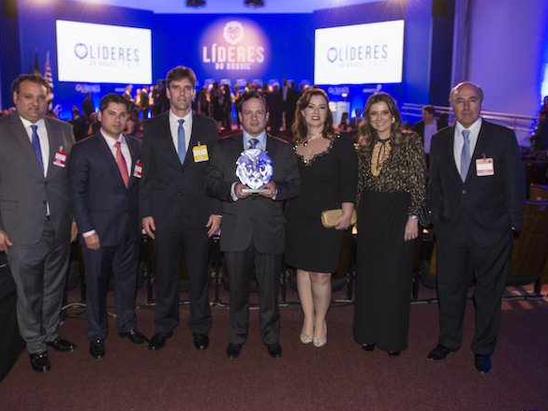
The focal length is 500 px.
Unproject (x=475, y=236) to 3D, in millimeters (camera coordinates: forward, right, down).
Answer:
(3188, 1259, 192)

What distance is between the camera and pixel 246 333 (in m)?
3.43

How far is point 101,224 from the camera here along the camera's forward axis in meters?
3.21

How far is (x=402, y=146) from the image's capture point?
317 centimetres

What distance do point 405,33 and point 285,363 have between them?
53.5ft

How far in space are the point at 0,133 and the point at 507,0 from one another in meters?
14.6

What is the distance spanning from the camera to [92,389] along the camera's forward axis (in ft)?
9.70

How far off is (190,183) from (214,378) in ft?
4.09

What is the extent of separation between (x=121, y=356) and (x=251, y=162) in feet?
5.34

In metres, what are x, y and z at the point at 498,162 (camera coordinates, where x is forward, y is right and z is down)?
(3.14, 1.39, -0.27)

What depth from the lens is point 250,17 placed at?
66.6 feet

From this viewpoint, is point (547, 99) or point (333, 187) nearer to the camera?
point (333, 187)

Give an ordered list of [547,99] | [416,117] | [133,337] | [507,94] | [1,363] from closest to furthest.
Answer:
1. [1,363]
2. [133,337]
3. [547,99]
4. [507,94]
5. [416,117]

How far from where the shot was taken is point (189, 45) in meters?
20.4

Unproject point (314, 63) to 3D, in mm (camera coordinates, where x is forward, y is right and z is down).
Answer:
(20132, 1630, -5785)

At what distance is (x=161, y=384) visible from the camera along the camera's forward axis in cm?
303

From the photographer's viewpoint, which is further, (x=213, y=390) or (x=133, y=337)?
(x=133, y=337)

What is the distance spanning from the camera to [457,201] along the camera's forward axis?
3.21 meters

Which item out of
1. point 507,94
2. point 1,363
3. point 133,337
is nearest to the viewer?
point 1,363

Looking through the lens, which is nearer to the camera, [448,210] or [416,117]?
[448,210]

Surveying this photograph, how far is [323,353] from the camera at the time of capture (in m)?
3.50

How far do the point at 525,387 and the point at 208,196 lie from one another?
226 centimetres

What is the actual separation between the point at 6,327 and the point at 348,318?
8.22 ft
